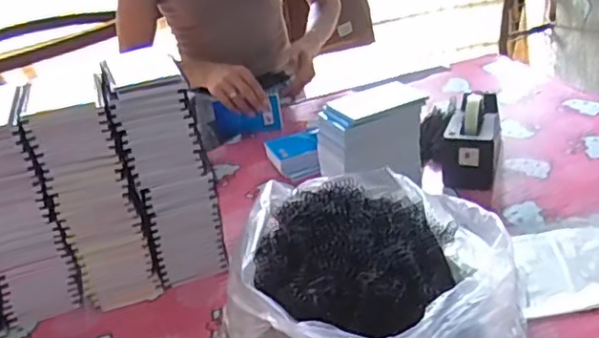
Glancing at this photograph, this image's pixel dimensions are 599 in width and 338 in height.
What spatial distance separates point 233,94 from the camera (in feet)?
3.89

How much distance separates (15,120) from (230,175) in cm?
47.1

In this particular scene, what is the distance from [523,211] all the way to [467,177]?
4.00 inches

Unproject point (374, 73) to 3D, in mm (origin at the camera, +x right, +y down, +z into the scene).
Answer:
(267, -338, 2186)

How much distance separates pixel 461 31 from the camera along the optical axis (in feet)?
7.29

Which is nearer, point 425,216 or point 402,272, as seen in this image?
point 402,272

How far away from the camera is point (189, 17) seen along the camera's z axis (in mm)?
1356

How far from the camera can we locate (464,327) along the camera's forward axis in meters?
0.53

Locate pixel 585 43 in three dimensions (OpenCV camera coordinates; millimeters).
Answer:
(1038, -456, 2228)

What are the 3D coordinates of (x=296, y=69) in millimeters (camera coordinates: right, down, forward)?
(-7, -208, 1279)

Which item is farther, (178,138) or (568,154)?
(568,154)

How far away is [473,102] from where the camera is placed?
38.95 inches

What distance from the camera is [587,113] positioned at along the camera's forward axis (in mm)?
1189

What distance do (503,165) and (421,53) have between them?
1212 mm

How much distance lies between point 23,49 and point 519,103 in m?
1.34

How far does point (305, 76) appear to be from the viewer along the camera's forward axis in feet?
4.24

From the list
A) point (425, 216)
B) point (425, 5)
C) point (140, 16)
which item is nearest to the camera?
point (425, 216)

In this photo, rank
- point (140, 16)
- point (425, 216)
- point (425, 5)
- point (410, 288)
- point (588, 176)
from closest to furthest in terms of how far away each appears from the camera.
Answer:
point (410, 288) → point (425, 216) → point (588, 176) → point (140, 16) → point (425, 5)

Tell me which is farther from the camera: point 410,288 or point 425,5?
point 425,5

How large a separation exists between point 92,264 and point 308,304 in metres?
0.35

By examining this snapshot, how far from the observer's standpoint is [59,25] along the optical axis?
176.0 cm

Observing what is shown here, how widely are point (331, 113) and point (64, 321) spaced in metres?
0.47

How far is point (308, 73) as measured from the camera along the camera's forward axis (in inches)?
50.75
